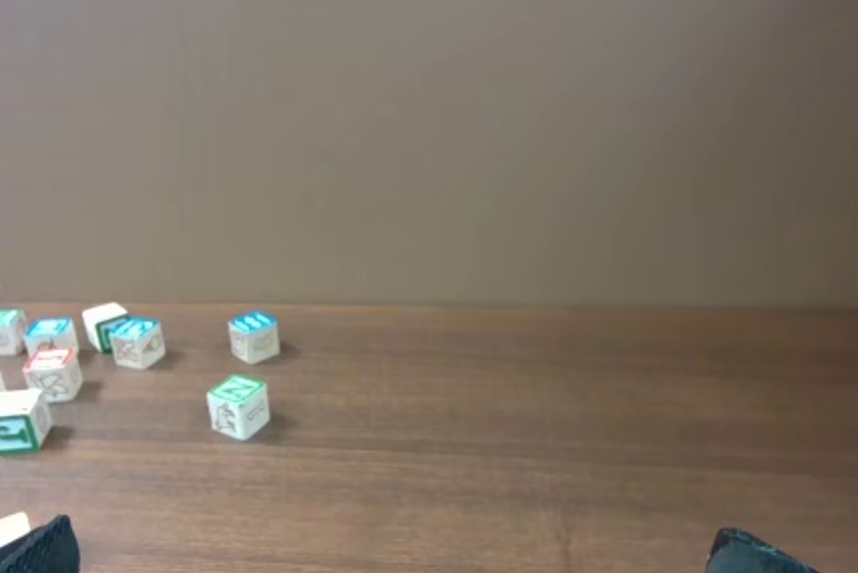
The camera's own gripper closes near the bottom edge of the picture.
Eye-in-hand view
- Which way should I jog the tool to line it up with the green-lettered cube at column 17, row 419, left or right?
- Left
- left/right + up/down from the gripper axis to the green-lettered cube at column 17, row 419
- Left: 244mm, then down: 161mm
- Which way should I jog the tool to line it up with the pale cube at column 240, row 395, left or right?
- Left
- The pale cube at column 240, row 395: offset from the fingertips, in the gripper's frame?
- Left: 102mm, then down: 152mm, then forward: 297mm
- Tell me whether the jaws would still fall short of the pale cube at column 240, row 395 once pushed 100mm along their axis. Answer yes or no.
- Yes
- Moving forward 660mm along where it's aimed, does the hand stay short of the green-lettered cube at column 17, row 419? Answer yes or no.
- No
